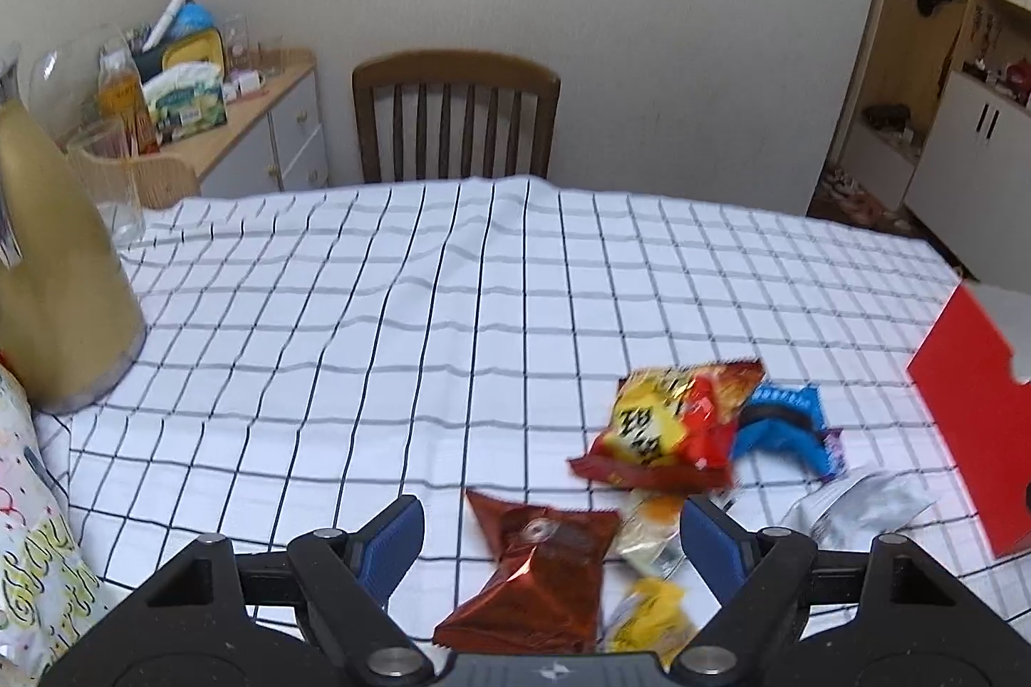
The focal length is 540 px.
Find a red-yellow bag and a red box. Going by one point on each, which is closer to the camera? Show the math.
Red-yellow bag: at (672, 425), depth ≈ 26.8 cm
Red box: at (986, 429), depth ≈ 30.7 cm
Compare the depths: 26.8 < 30.7
Answer: red-yellow bag
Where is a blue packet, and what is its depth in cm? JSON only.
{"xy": [779, 429], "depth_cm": 31.1}
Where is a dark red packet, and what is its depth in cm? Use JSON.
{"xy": [541, 575], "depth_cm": 22.3}
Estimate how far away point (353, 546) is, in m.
0.100
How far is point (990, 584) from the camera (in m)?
0.266
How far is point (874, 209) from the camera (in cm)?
224.1
